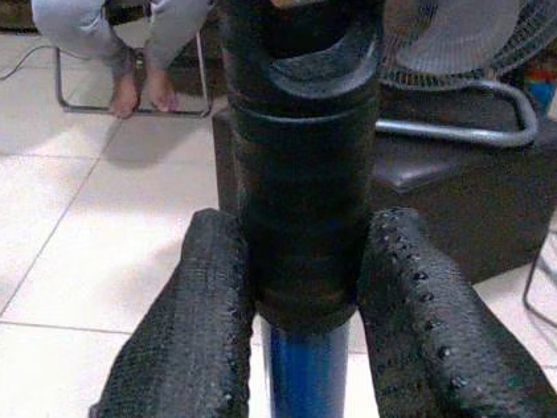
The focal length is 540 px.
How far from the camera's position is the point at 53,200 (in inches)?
48.18

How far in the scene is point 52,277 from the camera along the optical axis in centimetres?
104.4

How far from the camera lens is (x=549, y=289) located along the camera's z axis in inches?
40.38

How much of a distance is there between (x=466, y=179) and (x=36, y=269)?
2.709 feet

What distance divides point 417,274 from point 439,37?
2.734ft

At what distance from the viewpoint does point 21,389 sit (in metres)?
0.865

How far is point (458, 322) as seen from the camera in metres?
0.065

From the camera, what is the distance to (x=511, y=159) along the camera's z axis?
0.861 m

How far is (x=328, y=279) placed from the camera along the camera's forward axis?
92mm

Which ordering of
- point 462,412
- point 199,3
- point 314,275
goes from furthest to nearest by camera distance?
point 199,3 > point 314,275 > point 462,412

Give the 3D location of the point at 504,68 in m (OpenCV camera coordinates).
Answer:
(0.358, -0.223, 0.839)

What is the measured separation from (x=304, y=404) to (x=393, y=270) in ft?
0.172

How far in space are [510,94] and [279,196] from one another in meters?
1.017

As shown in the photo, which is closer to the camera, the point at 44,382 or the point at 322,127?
the point at 322,127

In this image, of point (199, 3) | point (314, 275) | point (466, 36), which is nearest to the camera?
point (314, 275)

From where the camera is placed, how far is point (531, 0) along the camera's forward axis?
778 mm

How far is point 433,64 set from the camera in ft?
2.799

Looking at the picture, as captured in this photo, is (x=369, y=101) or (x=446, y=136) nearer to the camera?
(x=369, y=101)

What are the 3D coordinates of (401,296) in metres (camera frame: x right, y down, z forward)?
(0.017, 0.012, 0.074)

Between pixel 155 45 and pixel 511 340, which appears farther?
pixel 155 45

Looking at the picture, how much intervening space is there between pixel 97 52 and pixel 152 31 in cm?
15.2

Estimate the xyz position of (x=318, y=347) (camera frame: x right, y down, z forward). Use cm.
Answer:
(0.8, 2.7, 10.8)

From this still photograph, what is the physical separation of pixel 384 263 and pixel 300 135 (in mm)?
25
